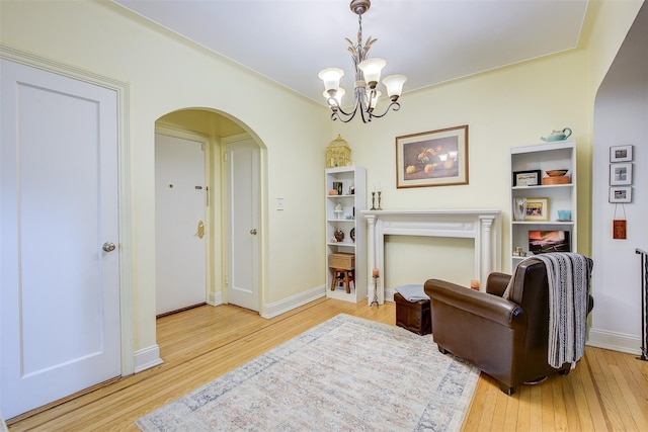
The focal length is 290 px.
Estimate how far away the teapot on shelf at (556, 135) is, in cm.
272.5
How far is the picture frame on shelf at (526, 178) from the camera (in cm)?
287.5
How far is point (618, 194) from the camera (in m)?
2.430
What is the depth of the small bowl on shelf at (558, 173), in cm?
272.1
